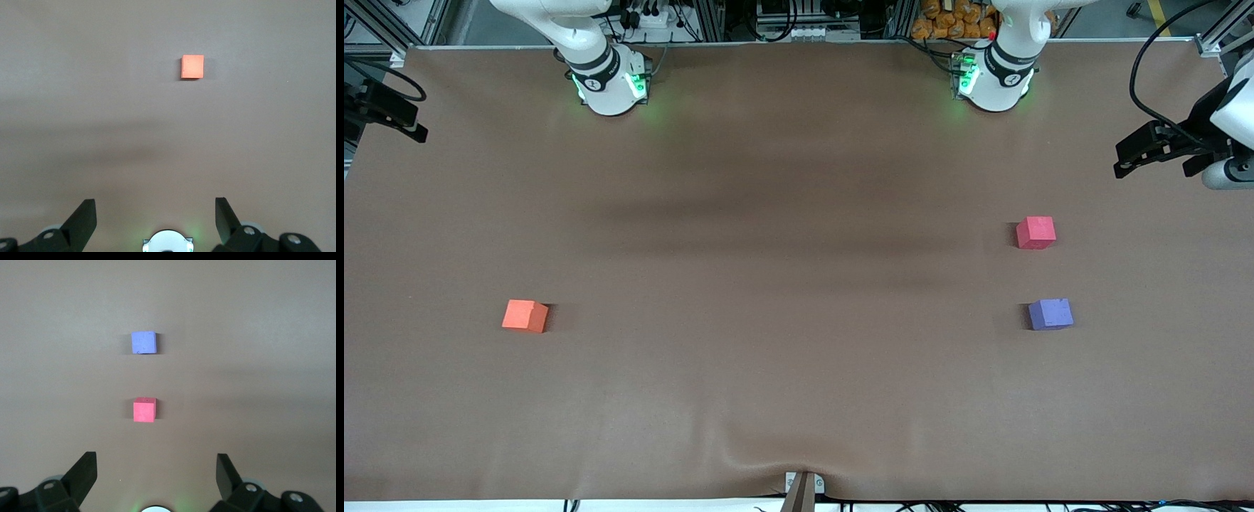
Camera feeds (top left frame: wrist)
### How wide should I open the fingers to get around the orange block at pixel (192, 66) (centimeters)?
6.6 centimetres.

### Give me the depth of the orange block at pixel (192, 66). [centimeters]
58.9 centimetres.

